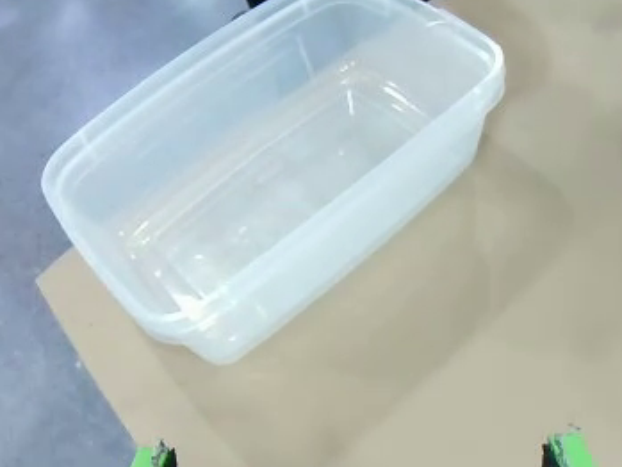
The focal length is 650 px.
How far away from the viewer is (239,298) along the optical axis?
393mm

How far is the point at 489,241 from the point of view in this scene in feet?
1.667

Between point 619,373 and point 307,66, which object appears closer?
point 619,373

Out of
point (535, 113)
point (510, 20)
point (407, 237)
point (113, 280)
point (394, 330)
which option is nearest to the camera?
point (113, 280)

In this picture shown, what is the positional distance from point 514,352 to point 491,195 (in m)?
0.144

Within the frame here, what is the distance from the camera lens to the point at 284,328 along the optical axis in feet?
1.629

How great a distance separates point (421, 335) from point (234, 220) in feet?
0.615

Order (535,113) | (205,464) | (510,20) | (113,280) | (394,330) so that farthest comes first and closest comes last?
(510,20), (535,113), (394,330), (205,464), (113,280)

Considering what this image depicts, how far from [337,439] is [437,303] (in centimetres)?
12.9

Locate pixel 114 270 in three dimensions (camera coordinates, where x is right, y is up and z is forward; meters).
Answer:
(-0.136, -0.023, 0.433)

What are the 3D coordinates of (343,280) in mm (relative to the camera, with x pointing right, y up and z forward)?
(25, -37, 511)

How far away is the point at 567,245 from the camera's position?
49.4 centimetres

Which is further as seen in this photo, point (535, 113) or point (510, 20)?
point (510, 20)

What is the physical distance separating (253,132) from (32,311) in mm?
1304

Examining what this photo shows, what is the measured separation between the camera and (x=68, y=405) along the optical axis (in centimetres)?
147.7

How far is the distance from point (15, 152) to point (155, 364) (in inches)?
70.21

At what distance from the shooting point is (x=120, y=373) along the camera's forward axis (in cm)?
50.2

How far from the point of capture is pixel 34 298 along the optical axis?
167.0 centimetres

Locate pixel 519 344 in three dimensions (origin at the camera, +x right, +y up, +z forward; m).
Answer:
(0.154, -0.081, 0.456)

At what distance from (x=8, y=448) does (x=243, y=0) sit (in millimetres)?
1635

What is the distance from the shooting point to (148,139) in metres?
0.533

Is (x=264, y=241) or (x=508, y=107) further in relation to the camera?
(x=508, y=107)

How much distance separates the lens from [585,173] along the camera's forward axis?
0.529 meters
